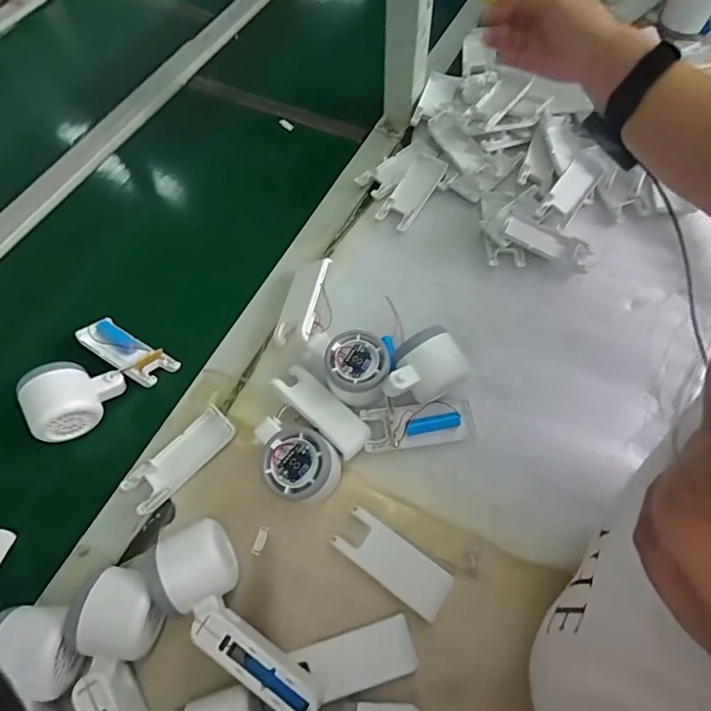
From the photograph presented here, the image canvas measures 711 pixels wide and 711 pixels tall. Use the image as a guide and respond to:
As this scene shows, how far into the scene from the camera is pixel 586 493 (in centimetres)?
40.9

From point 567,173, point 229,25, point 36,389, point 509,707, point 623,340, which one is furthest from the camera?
point 229,25

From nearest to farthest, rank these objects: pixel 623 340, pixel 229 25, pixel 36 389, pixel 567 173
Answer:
pixel 36 389, pixel 623 340, pixel 567 173, pixel 229 25

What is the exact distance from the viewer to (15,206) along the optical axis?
0.592 meters

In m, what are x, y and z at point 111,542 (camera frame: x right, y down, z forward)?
(-0.211, 0.161, 0.402)

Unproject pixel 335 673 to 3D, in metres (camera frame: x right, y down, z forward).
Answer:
(-0.015, 0.238, 0.349)

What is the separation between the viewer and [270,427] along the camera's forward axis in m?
0.410

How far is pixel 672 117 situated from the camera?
380 mm

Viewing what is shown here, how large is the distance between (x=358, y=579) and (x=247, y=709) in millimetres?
115

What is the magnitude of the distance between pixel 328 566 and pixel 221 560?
8.8 cm

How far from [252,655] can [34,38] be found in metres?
1.009

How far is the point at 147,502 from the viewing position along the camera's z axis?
40.5cm

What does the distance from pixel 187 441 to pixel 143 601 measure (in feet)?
0.438

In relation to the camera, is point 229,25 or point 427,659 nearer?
point 427,659

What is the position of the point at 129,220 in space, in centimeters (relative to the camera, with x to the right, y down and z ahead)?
(-28.3, -16.9, 58.5)

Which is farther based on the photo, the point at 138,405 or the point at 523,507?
the point at 138,405

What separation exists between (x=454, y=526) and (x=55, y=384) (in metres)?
0.376

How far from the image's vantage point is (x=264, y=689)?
31.8 cm

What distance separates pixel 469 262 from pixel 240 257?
29.2 cm

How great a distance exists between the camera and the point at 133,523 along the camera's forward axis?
0.409m

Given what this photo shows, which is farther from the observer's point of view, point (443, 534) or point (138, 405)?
point (138, 405)

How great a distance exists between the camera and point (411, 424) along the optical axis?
16.76 inches

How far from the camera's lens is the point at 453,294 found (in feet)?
1.665
